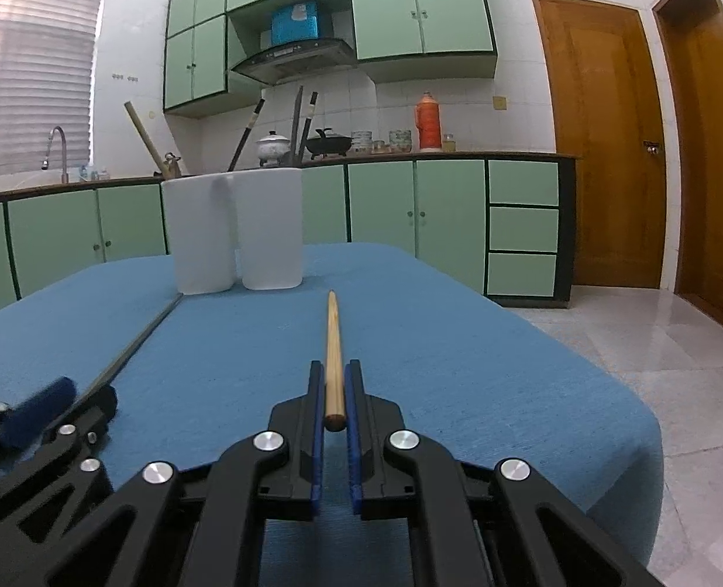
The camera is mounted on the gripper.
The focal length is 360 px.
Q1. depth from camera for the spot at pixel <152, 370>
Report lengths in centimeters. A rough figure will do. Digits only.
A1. 19

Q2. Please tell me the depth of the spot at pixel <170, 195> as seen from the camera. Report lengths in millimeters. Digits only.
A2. 318

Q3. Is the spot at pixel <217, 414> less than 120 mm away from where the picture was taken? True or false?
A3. false

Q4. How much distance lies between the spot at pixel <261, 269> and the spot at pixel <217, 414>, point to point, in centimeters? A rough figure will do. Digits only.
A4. 22

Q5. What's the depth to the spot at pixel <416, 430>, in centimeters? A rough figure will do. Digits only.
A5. 14

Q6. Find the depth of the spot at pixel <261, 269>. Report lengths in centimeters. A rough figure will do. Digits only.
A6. 36

